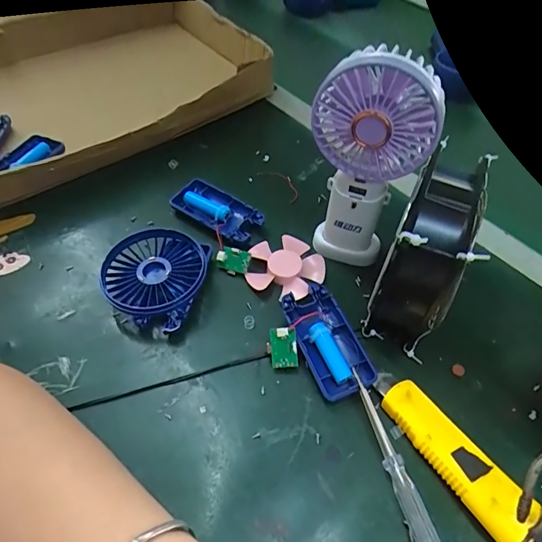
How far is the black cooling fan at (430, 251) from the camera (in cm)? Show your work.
Opposite edges: (493, 154), (407, 356)
Real span ~ 17.1 cm
Span in pixels = sqrt((493 - 407)**2 + (356 - 154)**2) = 220 px
Focal length ~ 430 px
Distance from the camera = focal length * real span / span in pixels = 430 * 17.1 / 220 = 33.4 cm
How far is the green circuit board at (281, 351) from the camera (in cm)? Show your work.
Opposite edges: (283, 327), (283, 368)
Real span ~ 3.3 cm
Span in pixels = 368 - 327 = 41 px
Distance from the camera = focal length * real span / span in pixels = 430 * 3.3 / 41 = 34.6 cm
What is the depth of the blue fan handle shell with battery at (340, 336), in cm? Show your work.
Opposite edges: (290, 293), (343, 398)
Real span ~ 9.5 cm
Span in pixels = sqrt((343 - 290)**2 + (398 - 293)**2) = 118 px
Distance from the camera = focal length * real span / span in pixels = 430 * 9.5 / 118 = 34.6 cm
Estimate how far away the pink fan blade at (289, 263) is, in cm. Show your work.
Opposite edges: (244, 276), (325, 276)
Real span ~ 7.5 cm
Span in pixels = 325 - 244 = 81 px
Distance from the camera = focal length * real span / span in pixels = 430 * 7.5 / 81 = 39.8 cm
